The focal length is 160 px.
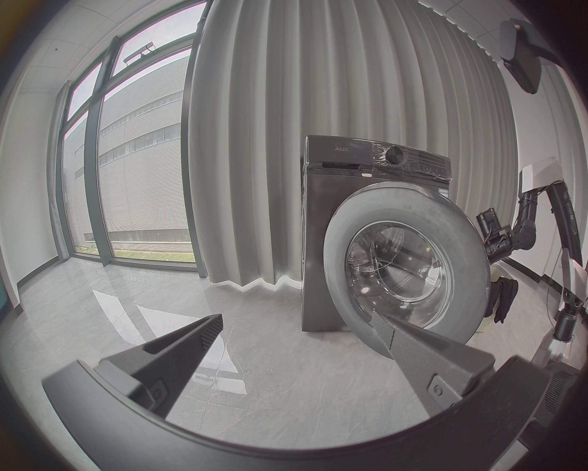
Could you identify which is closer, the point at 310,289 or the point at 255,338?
the point at 310,289

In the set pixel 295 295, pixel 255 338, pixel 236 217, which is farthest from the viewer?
pixel 295 295

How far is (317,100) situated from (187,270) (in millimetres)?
1600

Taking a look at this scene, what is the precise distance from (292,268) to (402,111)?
4.129 ft

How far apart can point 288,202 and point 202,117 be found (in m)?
0.736

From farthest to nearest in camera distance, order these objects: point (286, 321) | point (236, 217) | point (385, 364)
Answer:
point (236, 217) → point (286, 321) → point (385, 364)

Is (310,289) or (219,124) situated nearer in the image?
(310,289)

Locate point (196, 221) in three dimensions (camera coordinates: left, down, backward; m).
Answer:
(0.612, -0.086, -0.905)

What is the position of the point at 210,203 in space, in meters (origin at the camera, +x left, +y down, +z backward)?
(0.510, -0.197, -0.906)

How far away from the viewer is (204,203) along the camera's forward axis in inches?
35.07

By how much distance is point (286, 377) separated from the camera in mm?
496

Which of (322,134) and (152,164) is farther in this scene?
(152,164)

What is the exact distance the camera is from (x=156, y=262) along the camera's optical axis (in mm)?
1261

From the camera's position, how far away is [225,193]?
85.8 centimetres

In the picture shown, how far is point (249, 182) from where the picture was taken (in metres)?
0.893

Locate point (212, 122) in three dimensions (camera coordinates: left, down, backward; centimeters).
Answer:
(47.4, -66.1, -74.7)

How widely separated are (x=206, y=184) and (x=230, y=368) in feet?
3.171

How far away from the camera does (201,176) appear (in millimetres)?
836

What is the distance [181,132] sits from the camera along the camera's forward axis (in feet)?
2.639

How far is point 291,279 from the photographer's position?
1103 millimetres

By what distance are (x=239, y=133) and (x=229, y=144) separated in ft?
0.296

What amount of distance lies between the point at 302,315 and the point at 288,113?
3.412 ft

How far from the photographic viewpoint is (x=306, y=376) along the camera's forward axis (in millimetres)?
501
